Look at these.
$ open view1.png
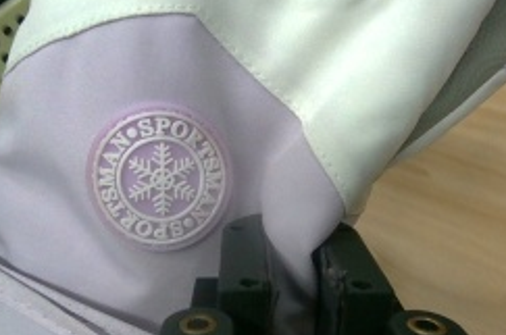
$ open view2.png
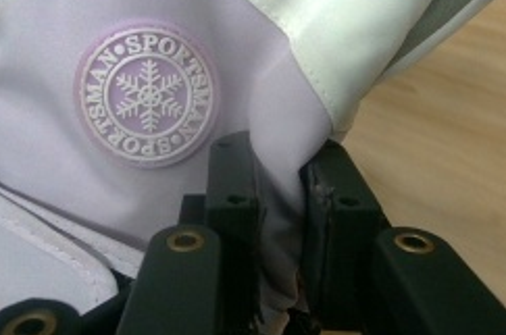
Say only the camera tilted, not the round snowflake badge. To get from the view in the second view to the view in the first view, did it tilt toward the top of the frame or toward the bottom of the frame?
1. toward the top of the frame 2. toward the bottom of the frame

1.

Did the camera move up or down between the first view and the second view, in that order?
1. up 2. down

2.

